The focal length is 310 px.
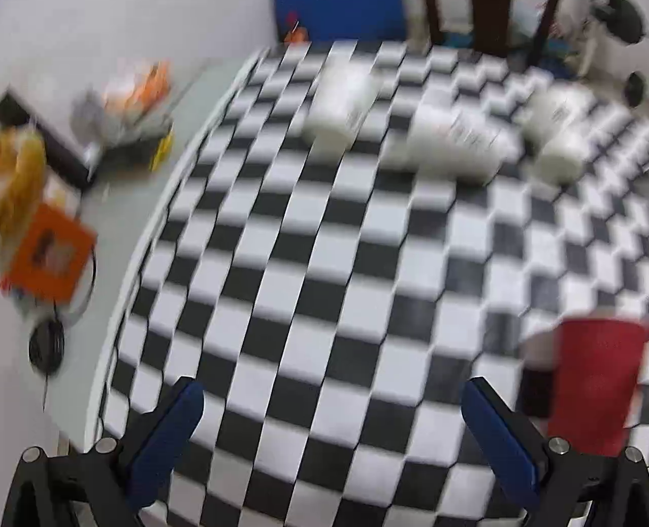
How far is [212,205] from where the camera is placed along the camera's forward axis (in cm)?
31.2

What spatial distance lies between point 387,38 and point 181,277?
3.307 feet

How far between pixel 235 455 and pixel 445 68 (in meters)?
0.499

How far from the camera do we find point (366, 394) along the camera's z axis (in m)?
0.211

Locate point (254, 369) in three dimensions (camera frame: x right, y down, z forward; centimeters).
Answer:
(-5.6, 8.3, 23.4)

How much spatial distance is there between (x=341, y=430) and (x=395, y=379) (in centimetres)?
5.5

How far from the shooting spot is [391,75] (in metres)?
0.349

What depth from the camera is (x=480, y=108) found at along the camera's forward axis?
30.1cm

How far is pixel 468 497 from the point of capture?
16.1cm

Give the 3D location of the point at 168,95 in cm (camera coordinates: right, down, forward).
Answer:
(-28.4, -31.3, 46.0)

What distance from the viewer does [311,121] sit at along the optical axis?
29.1cm

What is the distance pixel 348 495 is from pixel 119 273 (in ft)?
1.089

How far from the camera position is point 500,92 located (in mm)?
308

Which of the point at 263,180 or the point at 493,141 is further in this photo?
the point at 263,180

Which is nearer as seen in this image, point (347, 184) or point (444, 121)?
point (444, 121)

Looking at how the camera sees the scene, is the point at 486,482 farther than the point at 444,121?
No

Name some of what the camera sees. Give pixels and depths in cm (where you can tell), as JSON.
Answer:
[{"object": "checkered tabletop", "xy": [329, 274], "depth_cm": 25.4}, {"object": "orange box", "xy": [50, 258]}]

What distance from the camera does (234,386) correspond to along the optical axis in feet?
0.758
